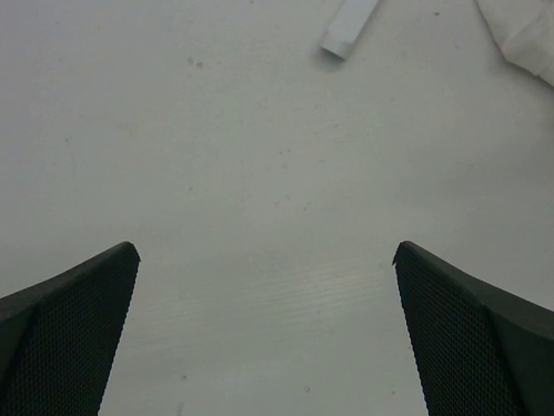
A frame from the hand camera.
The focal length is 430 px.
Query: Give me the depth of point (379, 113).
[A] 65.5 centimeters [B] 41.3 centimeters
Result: [B] 41.3 centimeters
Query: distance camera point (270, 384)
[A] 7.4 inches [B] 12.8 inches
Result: [B] 12.8 inches
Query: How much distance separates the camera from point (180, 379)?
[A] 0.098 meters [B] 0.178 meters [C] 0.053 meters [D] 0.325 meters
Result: [D] 0.325 meters
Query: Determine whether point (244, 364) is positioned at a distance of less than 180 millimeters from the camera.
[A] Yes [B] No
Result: [B] No
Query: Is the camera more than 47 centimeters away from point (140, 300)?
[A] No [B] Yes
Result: [A] No
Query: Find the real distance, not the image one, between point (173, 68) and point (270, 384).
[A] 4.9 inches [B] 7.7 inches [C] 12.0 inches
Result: [C] 12.0 inches
